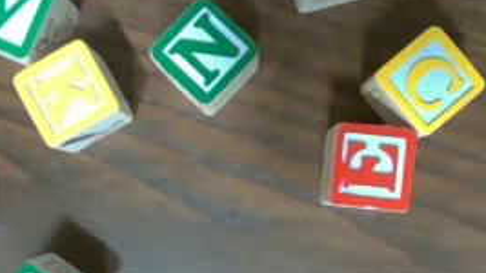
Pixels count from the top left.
Down or up in the picture: which way must the red-edged block at 368,157 go to end up at the green-framed cube at 202,53?
up
The red-edged block at 368,157 is the destination. Which way should the green-framed cube at 202,53 be pushed: left or right?
right
Is the red-edged block at 368,157 small enough across to fit between gripper fingers set to 80 mm? Return a boolean.
True
Would you say the green-framed cube at 202,53 is narrower than 20 mm? Return a boolean.
False
